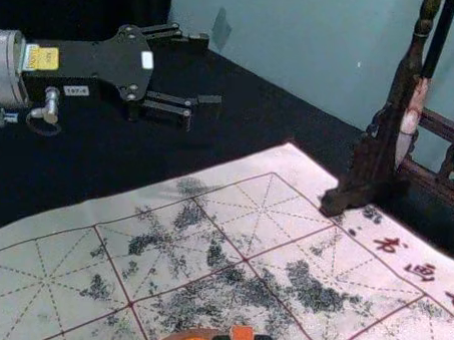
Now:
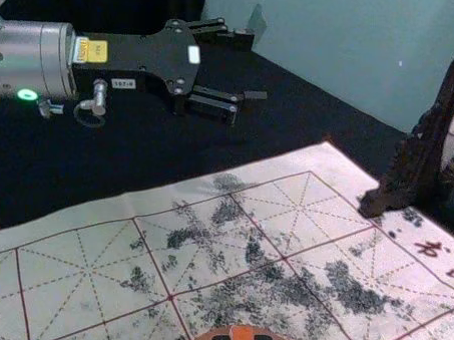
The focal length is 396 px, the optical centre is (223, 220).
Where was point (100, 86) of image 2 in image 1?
[52, 94]
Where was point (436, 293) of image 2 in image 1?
[393, 288]
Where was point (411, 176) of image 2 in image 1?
[368, 174]
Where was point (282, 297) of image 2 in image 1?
[242, 299]
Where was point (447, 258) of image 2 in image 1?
[404, 253]
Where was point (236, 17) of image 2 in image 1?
[201, 20]
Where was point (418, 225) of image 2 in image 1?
[377, 222]
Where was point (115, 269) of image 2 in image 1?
[75, 278]
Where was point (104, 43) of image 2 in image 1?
[55, 50]
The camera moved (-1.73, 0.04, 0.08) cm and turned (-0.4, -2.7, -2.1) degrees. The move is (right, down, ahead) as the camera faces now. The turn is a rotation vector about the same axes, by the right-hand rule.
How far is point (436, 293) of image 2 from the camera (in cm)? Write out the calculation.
In image 1: (393, 288)
Lens distortion: small
Without the rotation = (393, 288) rotated by (0.4, 2.7, 2.1) degrees = (413, 293)
Shift in x = 413 − 436 = -23 px
Pixels from centre = 413 − 223 = 190 px
Depth = (focal length × move right − pixels from centre × move ahead) / shift = (396 × (-1.73) − 190 × 0.08) / (-23) = (-685.08 − 15.2) / (-23) = -700.28 / (-23) = 30.4 cm
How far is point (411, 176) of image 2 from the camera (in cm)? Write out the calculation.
In image 1: (368, 174)
Lens distortion: small
Without the rotation = (368, 174) rotated by (0.4, 2.7, 2.1) degrees = (391, 176)
Shift in x = 391 − 411 = -20 px
Pixels from centre = 391 − 223 = 168 px
Depth = (focal length × move right − pixels from centre × move ahead) / shift = (396 × (-1.73) − 168 × 0.08) / (-20) = (-685.08 − 13.44) / (-20) = -698.52 / (-20) = 34.9 cm
